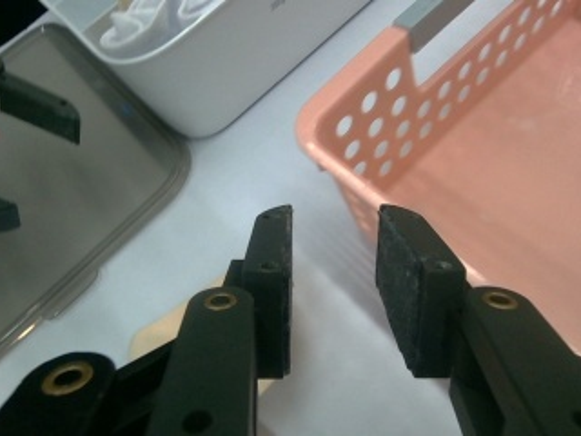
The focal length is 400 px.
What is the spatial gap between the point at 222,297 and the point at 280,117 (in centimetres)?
21.4

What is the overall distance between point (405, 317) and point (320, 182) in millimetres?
162

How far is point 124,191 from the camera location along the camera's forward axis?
0.916 ft

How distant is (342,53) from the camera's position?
280mm

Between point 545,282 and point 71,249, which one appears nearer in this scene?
point 545,282

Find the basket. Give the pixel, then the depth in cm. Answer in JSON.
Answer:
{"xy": [356, 137], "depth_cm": 17.1}

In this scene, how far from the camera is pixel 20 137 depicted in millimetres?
346

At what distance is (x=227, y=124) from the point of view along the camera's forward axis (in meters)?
0.277

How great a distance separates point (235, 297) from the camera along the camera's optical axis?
0.235 feet

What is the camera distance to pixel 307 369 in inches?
7.51

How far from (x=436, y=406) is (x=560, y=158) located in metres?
0.137

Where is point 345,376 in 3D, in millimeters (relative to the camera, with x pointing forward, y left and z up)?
(184, -26, -75)

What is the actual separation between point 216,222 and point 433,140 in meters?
0.136

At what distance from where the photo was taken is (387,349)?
0.602 feet

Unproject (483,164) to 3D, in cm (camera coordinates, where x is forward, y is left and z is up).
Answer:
(20.7, -10.4, 2.9)

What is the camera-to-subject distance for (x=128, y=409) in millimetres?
62

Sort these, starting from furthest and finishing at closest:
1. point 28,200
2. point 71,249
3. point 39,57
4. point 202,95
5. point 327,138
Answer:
point 39,57 → point 28,200 → point 71,249 → point 202,95 → point 327,138

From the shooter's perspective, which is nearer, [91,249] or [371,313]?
[371,313]

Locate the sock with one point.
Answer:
(158, 336)
